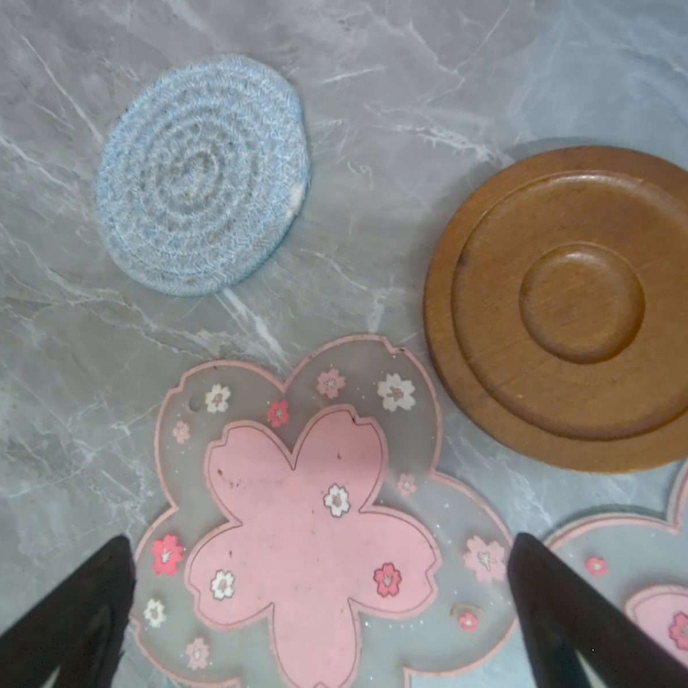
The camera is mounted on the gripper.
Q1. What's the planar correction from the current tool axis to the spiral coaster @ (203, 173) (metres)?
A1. left: 0.052 metres and up: 0.071 metres

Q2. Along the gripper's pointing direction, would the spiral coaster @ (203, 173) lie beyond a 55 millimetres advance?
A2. yes

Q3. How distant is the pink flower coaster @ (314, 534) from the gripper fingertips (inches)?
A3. 2.4 inches

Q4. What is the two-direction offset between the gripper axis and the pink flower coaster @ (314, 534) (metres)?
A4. left: 0.002 metres and down: 0.045 metres

